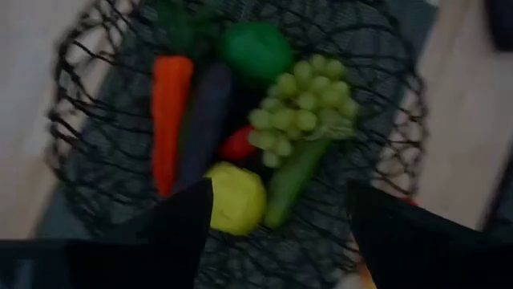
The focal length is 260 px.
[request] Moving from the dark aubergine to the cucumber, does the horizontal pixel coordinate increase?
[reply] yes
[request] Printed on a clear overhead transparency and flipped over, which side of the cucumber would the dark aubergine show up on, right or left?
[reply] right
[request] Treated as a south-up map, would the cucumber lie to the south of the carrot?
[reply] no
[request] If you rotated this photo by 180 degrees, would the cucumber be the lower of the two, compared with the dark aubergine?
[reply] no
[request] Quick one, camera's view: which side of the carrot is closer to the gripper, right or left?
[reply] right
